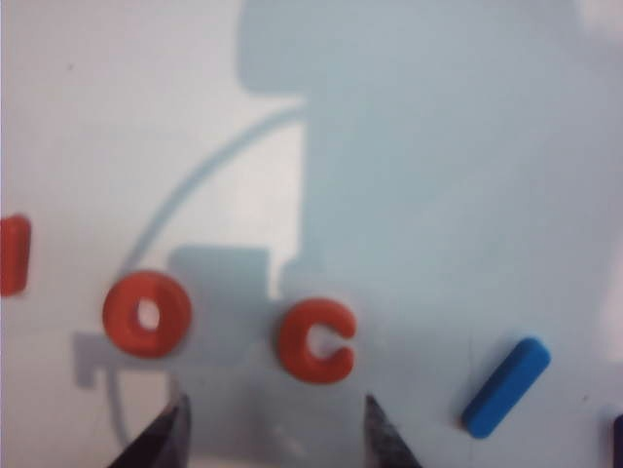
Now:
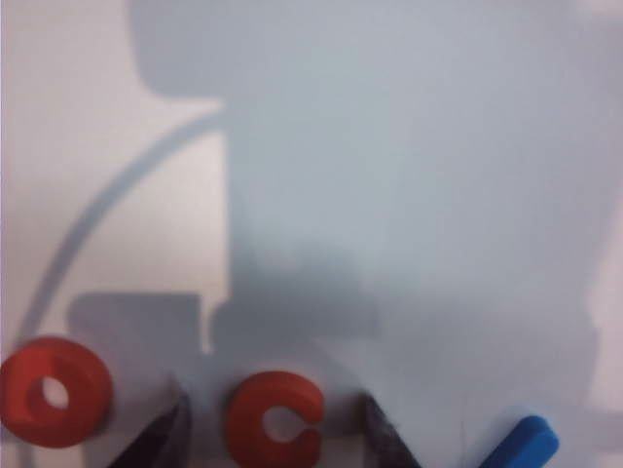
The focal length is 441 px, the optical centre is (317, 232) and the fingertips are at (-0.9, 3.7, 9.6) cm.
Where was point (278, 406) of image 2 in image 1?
[320, 322]
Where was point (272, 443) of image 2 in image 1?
[313, 358]
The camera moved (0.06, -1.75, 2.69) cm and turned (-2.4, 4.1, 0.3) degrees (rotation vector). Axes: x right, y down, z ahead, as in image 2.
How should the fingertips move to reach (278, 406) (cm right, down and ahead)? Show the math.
Match in image 1: (320, 322)
Lens distortion: small
With the camera's turn undone = (320, 322) rotated by (2.4, -4.1, -0.3) degrees = (289, 303)
Disparity in y = 303 - 406 = -103 px
Pixels from centre = 303 - 232 = 71 px
Depth = (focal length * move down - pixels from centre * move ahead) / disparity = (441 * (-1.75) - 71 * 2.69) / (-103) = (-771.75 - 190.99) / (-103) = -962.74 / (-103) = 9.3 cm
Right of the camera = (x - centre x) * depth / focal length = (278 - 317) * 9.3 / 441 = -0.8 cm
Down from the camera = (y - centre y) * depth / focal length = (406 - 232) * 9.3 / 441 = 3.7 cm
From the fingertips = (right, down, depth) - fingertips = (-0.8, 3.7, 9.3) - (-0.9, 3.7, 9.6) = (0.1, 0.0, -0.3) cm
If I closed now, would that point be between the fingertips? yes
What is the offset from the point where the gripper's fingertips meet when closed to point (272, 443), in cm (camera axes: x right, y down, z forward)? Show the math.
Match in image 1: (313, 358)
Lens distortion: small
With the camera's turn undone = (313, 358) rotated by (2.4, -4.1, -0.3) degrees = (282, 339)
Disparity in y = 339 - 443 = -104 px
Pixels from centre = 339 - 232 = 107 px
Depth = (focal length * move down - pixels from centre * move ahead) / disparity = (441 * (-1.75) - 107 * 2.69) / (-104) = (-771.75 - 287.83) / (-104) = -1059.58 / (-104) = 10.2 cm
Right of the camera = (x - centre x) * depth / focal length = (272 - 317) * 10.2 / 441 = -1.0 cm
Down from the camera = (y - centre y) * depth / focal length = (443 - 232) * 10.2 / 441 = 4.9 cm
From the fingertips = (right, down, depth) - fingertips = (-1.0, 4.9, 10.2) - (-0.9, 3.7, 9.6) = (-0.1, 1.2, 0.6) cm
If I closed now, would that point be between the fingertips? maybe
